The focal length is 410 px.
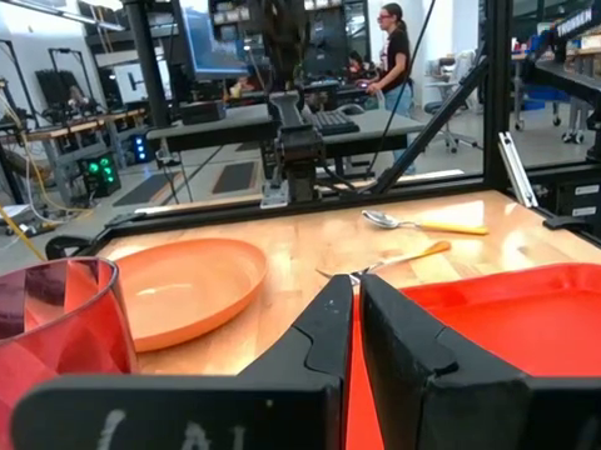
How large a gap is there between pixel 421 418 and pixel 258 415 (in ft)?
0.118

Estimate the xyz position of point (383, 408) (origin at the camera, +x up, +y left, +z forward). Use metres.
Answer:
(-0.038, -0.017, 0.082)

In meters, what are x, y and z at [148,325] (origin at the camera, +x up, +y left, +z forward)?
(-0.115, 0.174, 0.469)

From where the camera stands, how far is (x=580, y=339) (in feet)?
1.124

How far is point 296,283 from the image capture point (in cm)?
51.3

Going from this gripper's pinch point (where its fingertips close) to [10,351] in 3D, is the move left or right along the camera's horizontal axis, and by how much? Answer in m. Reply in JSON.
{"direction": "left", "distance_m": 0.137}

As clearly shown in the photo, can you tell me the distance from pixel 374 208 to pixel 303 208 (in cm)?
13.3

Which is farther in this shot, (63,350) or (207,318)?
(207,318)

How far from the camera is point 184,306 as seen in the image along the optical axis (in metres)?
0.498

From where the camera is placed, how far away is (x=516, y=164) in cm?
68.4

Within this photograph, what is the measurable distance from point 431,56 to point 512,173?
5.183 metres

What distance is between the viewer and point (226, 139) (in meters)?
1.154

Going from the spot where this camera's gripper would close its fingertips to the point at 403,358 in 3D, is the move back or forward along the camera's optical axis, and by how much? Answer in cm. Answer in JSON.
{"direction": "back", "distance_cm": 4.1}

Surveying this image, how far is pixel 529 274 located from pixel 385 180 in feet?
1.240

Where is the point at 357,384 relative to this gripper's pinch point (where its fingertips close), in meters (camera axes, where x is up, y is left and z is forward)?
(-0.112, -0.033, 0.223)

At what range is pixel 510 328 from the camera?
37.0cm

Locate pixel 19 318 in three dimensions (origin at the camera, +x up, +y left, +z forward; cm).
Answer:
(-5.3, 15.9, 23.3)

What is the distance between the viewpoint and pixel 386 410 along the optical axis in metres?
0.080

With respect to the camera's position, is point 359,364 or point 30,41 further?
point 30,41

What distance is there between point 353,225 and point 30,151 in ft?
17.055

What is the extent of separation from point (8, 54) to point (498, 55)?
5829 millimetres

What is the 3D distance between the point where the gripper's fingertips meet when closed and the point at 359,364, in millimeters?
269

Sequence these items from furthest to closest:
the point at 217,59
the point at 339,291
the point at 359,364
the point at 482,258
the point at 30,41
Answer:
the point at 30,41, the point at 217,59, the point at 482,258, the point at 359,364, the point at 339,291

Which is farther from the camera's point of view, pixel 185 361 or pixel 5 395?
pixel 185 361

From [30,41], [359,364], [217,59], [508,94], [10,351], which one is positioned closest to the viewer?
[10,351]

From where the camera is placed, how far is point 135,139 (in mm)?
6096

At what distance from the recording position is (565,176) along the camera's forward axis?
0.733 meters
